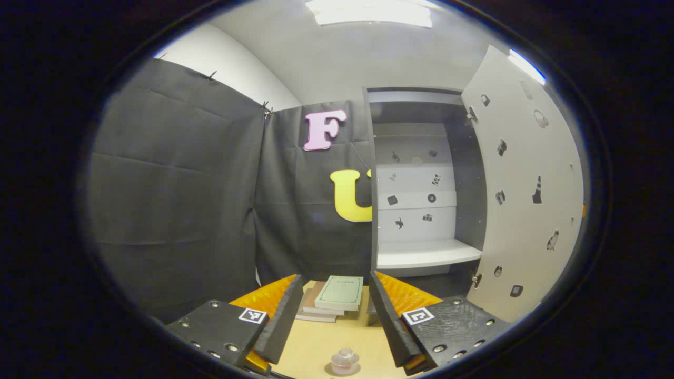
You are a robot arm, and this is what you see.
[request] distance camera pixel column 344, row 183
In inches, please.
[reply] 36.4 inches.
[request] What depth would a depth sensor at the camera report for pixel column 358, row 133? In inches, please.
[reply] 39.7 inches.
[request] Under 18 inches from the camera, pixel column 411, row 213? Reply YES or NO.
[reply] NO.
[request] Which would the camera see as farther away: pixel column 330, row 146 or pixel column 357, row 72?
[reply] Pixel column 357, row 72.
